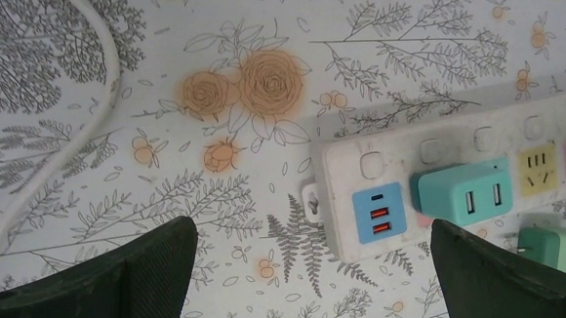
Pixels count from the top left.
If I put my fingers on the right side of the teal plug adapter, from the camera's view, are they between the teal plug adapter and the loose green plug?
yes

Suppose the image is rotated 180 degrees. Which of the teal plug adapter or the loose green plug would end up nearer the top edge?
the loose green plug

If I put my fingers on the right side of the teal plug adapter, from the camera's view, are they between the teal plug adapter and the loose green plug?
yes

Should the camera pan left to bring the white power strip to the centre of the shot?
no

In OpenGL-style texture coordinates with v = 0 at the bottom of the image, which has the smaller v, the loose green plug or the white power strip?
the loose green plug

